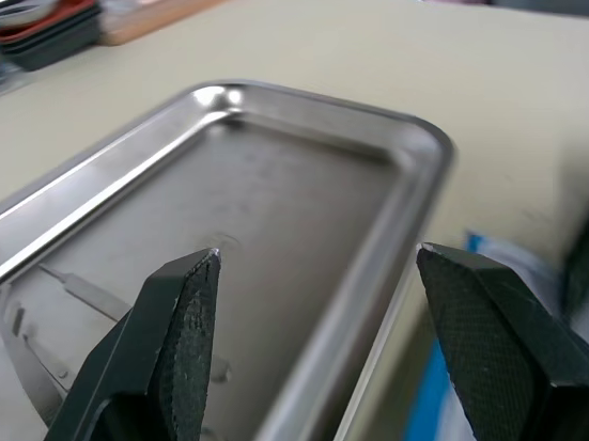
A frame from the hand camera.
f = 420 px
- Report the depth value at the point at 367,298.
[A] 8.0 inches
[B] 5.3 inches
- [A]
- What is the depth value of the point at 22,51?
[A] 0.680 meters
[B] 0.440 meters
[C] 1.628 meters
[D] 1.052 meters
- [B]
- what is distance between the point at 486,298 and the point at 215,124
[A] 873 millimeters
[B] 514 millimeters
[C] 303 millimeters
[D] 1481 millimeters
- [C]
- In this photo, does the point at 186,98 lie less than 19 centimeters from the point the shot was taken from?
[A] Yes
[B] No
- [B]
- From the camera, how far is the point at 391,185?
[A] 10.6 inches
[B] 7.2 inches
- [A]
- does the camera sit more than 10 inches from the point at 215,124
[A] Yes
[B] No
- [A]
